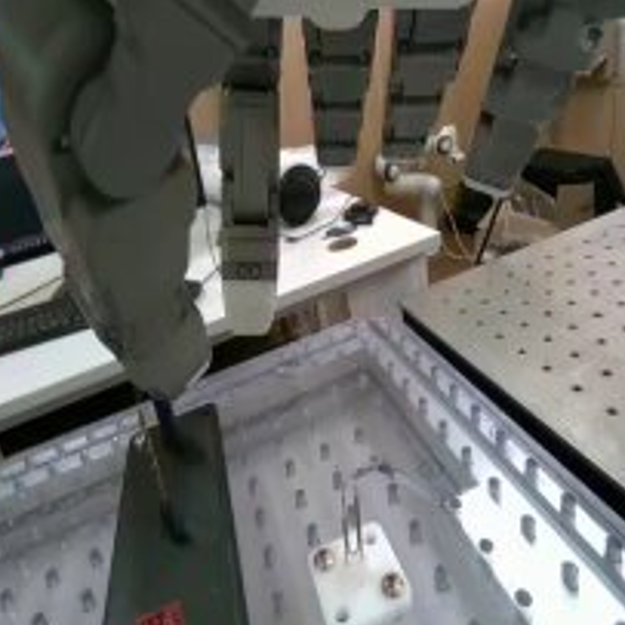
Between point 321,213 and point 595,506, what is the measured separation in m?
0.855

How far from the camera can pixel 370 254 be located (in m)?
0.747

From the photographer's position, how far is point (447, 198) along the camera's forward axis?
3111mm

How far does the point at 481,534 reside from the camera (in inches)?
8.20

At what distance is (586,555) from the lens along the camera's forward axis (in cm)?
19.0

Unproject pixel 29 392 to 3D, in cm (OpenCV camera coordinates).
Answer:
(-41.1, 8.8, 60.7)

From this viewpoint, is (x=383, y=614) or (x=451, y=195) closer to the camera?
(x=383, y=614)

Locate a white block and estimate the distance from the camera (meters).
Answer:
(349, 601), 0.188 meters

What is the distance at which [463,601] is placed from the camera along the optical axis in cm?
18.5

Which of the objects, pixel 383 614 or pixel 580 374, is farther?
pixel 580 374

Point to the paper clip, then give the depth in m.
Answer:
(358, 524), 0.214 m

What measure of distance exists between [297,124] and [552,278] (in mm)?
2239

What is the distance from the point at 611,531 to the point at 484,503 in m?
0.055

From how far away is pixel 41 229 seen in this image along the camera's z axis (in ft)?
2.972

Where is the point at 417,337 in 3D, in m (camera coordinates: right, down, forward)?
(0.090, 0.016, 0.364)

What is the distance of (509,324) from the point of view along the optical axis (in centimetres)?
35.2

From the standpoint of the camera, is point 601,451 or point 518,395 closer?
point 601,451

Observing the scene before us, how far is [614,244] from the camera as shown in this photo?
42.7 cm

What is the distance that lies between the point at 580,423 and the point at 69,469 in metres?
0.361
